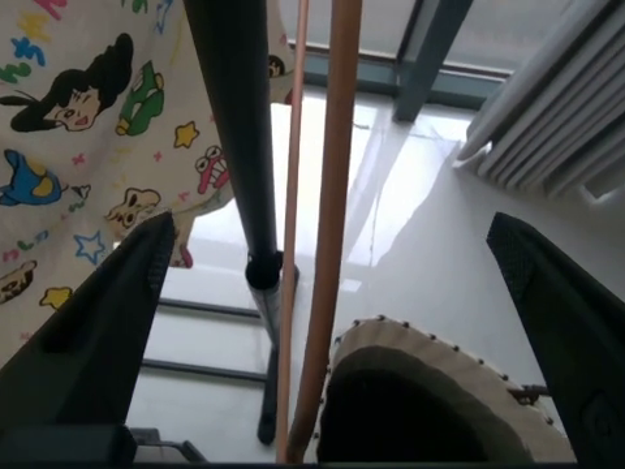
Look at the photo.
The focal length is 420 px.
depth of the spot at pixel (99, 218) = 34.2 cm
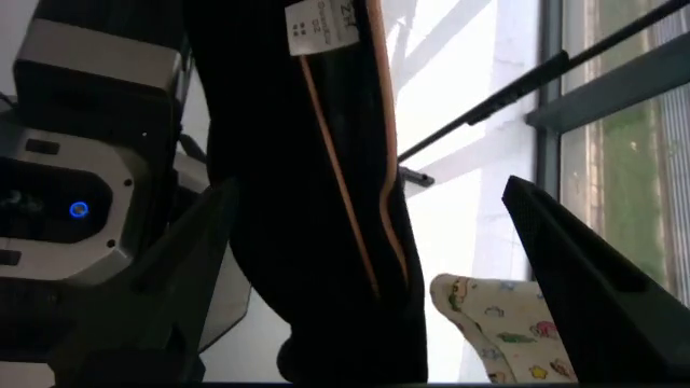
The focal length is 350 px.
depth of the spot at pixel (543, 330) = 46.9 cm
